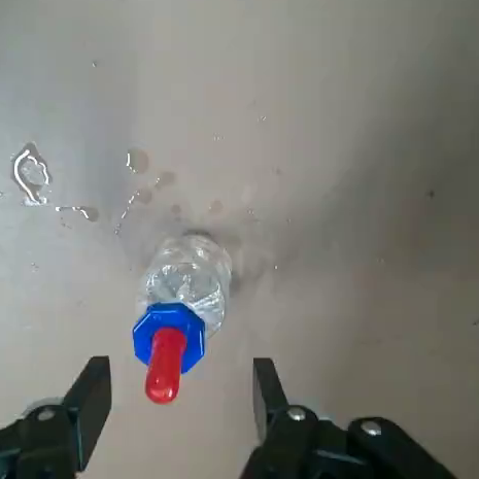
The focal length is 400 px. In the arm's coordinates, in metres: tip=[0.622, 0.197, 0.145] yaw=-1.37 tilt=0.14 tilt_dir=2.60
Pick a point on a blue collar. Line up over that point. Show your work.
Blue collar: pixel (183, 322)
Where the gripper would land: (194, 331)
Offset right in the picture ≈ -0.005 m
Offset up in the picture ≈ 0.004 m
Picture right, in the arm's axes = (cos(yaw), sin(yaw)) = (cos(-1.37), sin(-1.37)) = (0.199, -0.980)
Picture up, in the arm's axes = (-sin(yaw), cos(yaw)) = (0.980, 0.199)
Move = offset right × picture right + offset up × picture up = -0.005 × (0.199, -0.980) + 0.004 × (0.980, 0.199) = (0.003, 0.006) m
Target = tip + move = (0.622, 0.197) + (0.003, 0.006) = (0.625, 0.203) m
Length of the move = √(0.003² + 0.006²) = 0.007 m
Lined up already (within 0.02 m)? 0.007 < 0.02, so yes
